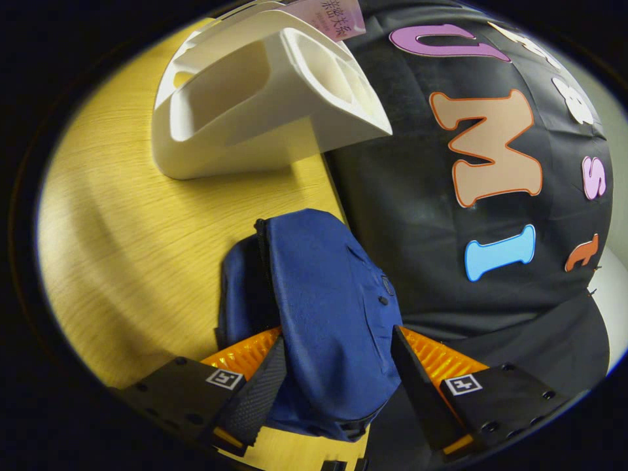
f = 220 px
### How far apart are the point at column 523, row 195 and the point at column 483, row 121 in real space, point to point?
roughly 11.0in

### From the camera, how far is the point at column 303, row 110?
roughly 3.9in

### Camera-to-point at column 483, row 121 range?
roughly 12.7in

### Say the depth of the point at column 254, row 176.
roughly 10.0in

